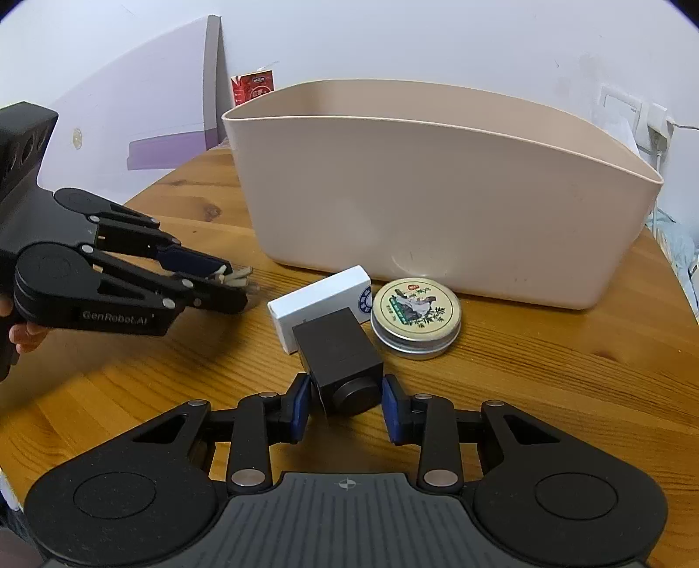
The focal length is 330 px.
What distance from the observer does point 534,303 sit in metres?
0.199

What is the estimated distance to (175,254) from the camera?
193 mm

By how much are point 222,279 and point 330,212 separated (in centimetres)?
8.2

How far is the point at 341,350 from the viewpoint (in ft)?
0.437

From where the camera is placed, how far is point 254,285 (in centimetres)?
23.3

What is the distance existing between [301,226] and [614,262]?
0.206 meters

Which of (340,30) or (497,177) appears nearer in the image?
(497,177)

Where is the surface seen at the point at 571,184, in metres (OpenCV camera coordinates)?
(0.111, -0.061, 0.127)

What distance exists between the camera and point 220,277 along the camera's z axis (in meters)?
0.201

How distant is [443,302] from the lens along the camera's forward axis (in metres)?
0.185

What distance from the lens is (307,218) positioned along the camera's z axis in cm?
19.3

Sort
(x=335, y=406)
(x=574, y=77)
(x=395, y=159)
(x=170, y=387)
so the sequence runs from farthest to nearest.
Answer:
(x=574, y=77), (x=170, y=387), (x=395, y=159), (x=335, y=406)

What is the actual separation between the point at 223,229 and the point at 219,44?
1.982 feet

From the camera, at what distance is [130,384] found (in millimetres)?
172

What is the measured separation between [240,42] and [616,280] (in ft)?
2.610

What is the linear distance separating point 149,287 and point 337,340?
0.099 m

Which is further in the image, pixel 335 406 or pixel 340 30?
pixel 340 30

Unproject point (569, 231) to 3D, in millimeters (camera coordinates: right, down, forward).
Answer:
(123, -42, 148)

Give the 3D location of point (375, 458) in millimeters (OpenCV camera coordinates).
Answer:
(13, 73, 143)

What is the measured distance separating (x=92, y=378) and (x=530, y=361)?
29.3 cm

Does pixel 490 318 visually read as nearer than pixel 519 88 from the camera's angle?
Yes

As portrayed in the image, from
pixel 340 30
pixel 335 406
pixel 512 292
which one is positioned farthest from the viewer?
pixel 340 30

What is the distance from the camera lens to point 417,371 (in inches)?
6.97
